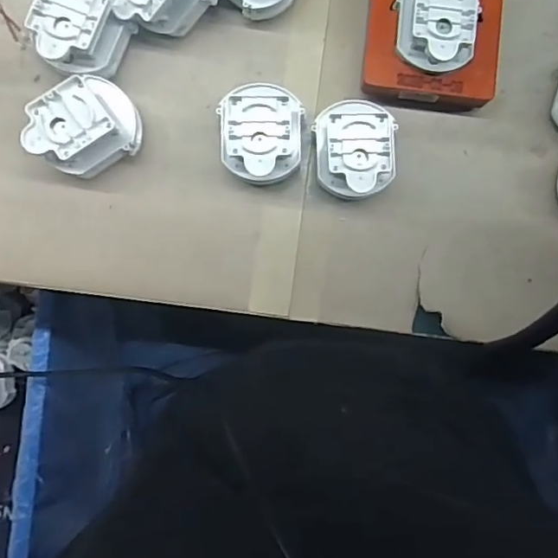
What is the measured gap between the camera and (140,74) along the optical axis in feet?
1.35

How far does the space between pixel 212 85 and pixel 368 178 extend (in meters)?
0.15

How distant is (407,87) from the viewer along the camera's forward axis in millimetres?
381

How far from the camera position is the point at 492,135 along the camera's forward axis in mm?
399

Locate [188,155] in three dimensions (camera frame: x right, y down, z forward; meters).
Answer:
(-0.068, -0.096, 0.414)

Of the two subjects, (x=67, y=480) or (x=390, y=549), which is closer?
(x=390, y=549)

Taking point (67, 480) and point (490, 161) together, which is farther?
point (67, 480)

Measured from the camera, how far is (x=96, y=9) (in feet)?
1.20

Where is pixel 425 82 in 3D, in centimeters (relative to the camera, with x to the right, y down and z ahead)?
(10.9, -14.6, 38.0)

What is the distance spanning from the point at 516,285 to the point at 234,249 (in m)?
0.22

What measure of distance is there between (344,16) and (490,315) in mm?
259

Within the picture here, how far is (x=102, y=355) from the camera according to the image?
603 millimetres

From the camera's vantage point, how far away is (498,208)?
1.331ft

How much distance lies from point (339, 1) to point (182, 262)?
23.7 cm

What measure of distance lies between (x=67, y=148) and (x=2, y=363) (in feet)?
1.40

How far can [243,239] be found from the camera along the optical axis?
415 mm

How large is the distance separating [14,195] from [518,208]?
1.264 feet

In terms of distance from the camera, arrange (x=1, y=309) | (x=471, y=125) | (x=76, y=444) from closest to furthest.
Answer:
(x=471, y=125) < (x=76, y=444) < (x=1, y=309)

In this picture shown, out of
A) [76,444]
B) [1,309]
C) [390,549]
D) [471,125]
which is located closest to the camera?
[390,549]

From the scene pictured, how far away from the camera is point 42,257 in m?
0.41

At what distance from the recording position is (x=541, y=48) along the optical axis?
39.8 cm

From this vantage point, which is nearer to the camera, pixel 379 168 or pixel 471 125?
pixel 379 168

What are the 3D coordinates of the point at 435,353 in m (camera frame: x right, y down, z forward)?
(0.117, 0.054, 0.395)
